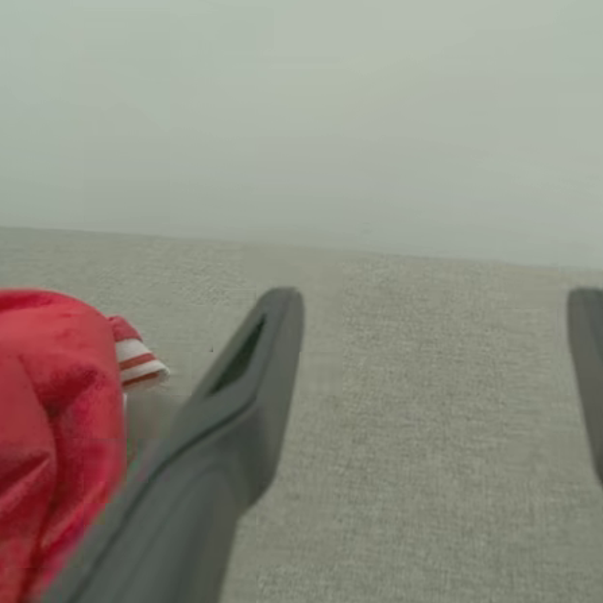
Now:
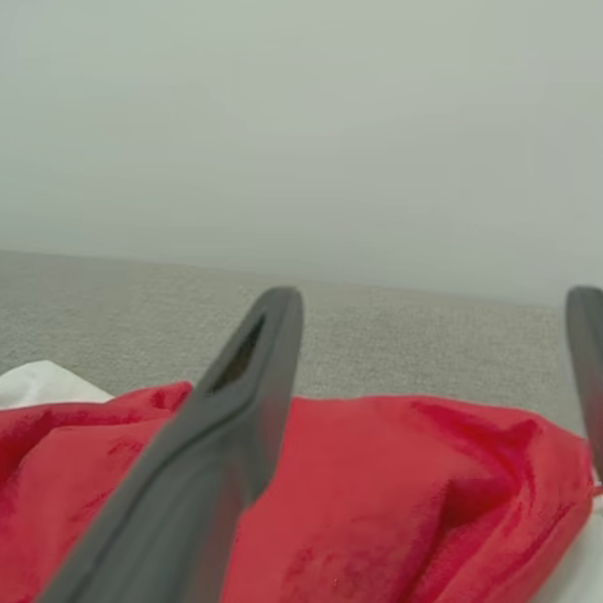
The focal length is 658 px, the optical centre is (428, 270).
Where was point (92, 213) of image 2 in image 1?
[85, 186]
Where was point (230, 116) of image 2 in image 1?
[221, 80]
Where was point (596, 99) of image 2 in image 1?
out of view
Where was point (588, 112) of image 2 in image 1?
[595, 65]
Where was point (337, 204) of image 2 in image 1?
[336, 169]
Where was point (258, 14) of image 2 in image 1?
out of view
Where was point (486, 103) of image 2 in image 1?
[487, 58]
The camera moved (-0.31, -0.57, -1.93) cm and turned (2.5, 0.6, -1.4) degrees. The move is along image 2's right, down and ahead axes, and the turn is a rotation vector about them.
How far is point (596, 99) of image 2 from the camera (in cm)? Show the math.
In image 1: out of view, so can't triangulate
Depth by eye ≈ 58.3 cm
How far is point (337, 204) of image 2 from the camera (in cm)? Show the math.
In image 1: (336, 169)
Lens distortion: small
Corrected for the turn = (336, 169) rotated by (-2.5, -0.6, 1.4) degrees = (332, 196)
Parallax in y = 196 − 204 = -8 px, too small to triangulate
Depth by eye ≈ 64.0 cm
